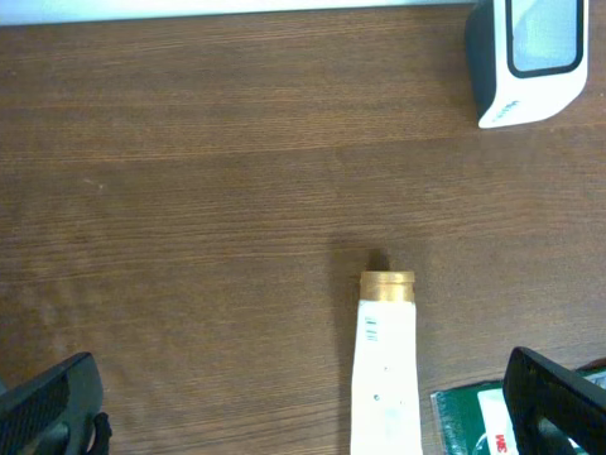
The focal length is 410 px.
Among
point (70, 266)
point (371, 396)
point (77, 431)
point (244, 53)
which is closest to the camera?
point (77, 431)

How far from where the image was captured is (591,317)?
1.332 ft

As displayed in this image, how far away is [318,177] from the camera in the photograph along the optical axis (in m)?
0.407

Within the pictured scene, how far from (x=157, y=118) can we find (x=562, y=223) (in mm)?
424

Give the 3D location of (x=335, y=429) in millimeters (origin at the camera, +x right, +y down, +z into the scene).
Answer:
(30, 186, 376)

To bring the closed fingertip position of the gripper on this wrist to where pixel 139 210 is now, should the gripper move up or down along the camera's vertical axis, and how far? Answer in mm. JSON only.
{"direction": "up", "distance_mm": 50}

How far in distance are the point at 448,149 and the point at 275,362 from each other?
0.272 m

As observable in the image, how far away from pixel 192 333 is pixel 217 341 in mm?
25

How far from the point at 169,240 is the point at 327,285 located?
0.156 metres

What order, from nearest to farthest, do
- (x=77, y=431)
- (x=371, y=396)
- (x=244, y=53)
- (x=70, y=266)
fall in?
(x=77, y=431)
(x=371, y=396)
(x=70, y=266)
(x=244, y=53)

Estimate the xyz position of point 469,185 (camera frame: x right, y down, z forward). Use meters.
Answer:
(0.169, -0.043, 0.416)

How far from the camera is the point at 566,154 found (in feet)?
1.402

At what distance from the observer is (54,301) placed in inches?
14.77

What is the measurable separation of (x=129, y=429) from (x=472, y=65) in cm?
48.5

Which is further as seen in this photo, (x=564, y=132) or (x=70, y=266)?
(x=564, y=132)

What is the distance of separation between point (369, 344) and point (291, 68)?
28.1cm

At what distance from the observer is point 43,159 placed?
0.392 meters

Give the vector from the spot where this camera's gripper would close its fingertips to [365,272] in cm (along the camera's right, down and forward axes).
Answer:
(5.5, 0.6, 26.7)

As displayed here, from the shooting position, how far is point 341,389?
0.381 m

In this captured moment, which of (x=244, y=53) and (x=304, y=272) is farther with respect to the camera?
(x=244, y=53)

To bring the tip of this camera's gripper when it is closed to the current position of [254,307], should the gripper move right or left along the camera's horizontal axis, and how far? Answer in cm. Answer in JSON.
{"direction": "left", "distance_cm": 4.5}

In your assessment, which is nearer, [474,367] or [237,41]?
[474,367]

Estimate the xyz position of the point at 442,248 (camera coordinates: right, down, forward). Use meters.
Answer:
(0.138, 0.021, 0.405)

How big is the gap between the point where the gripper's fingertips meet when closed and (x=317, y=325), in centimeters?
29.8

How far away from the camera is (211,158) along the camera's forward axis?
40.3 centimetres

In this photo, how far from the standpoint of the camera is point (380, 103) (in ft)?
1.383

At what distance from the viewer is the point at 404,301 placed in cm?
35.2
